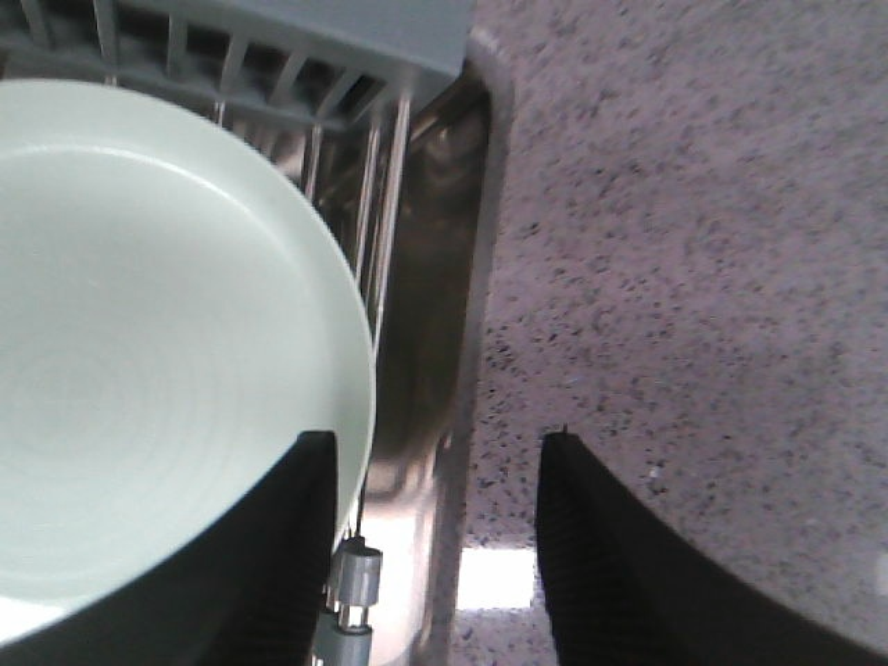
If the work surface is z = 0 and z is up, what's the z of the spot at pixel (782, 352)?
Its height is 0 mm.
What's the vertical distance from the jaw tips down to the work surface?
I'd estimate 77 mm.
